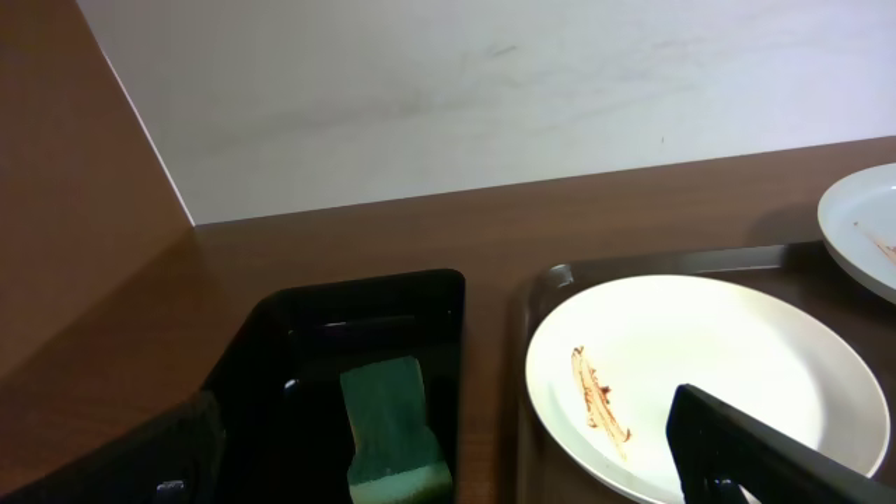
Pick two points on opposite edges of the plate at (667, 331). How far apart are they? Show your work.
Actual size ~ 18.4 cm
Edge pixels: (533, 407), (861, 360)
Size in the image = sqrt((861 - 533)**2 + (407 - 360)**2) = 331 px
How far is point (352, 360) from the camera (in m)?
0.38
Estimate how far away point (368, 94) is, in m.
0.58
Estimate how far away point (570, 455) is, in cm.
24.3
